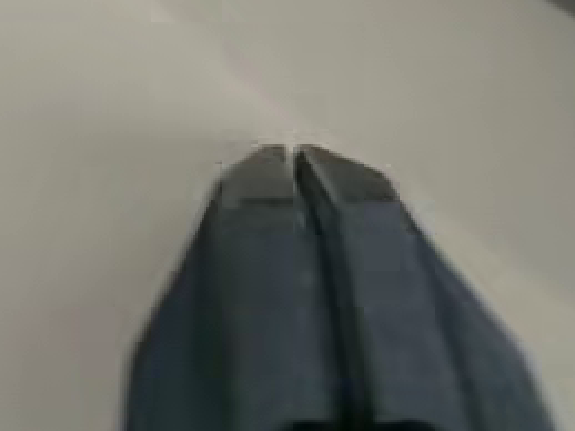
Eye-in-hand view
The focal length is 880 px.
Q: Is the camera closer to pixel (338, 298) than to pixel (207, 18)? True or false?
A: true
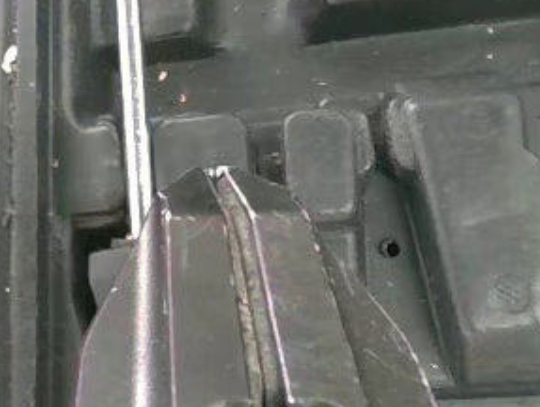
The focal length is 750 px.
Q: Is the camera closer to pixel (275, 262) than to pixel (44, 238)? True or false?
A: true
